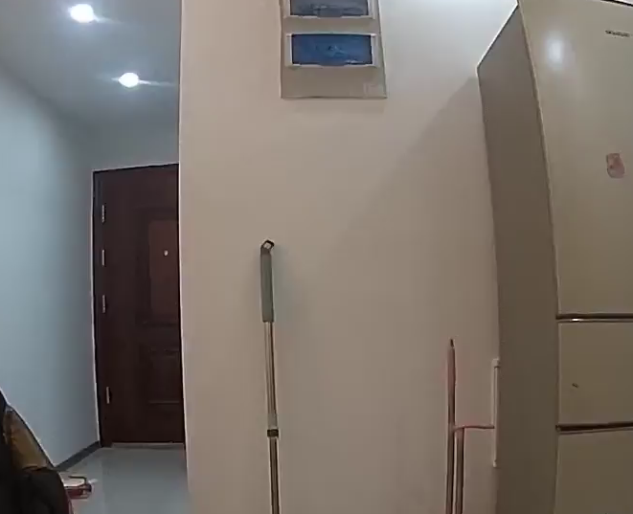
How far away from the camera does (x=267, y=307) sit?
1.69 m

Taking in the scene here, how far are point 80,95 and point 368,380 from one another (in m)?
2.93

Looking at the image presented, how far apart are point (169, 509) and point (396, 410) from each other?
1.71m

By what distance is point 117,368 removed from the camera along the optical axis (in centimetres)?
423.7

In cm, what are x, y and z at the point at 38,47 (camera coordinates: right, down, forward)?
(-146.5, -121.4, 283.6)

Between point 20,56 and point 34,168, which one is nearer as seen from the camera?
point 20,56

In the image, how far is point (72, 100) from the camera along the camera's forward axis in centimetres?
364.1

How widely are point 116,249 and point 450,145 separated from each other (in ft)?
10.61

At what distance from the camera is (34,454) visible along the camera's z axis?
130.1 cm

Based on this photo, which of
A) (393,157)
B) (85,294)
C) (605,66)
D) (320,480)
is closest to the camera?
(605,66)

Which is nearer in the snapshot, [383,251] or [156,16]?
[383,251]

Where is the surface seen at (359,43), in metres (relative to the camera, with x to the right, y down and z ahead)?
(0.145, -0.693, 1.813)

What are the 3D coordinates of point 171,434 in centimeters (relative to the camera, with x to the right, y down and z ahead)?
(-107.6, 130.1, 414.0)

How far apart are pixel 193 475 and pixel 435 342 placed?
32.39 inches

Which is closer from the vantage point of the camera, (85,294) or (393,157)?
(393,157)

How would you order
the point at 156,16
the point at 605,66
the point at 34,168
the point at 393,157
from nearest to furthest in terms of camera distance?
the point at 605,66 < the point at 393,157 < the point at 156,16 < the point at 34,168

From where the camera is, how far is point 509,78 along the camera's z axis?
148.6 centimetres

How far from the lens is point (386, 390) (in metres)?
1.68

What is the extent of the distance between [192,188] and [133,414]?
296.3 cm

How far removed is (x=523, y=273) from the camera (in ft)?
4.86

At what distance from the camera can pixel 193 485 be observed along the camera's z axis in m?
1.63

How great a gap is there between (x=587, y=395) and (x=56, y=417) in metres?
3.29

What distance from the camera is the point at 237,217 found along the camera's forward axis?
5.739 feet
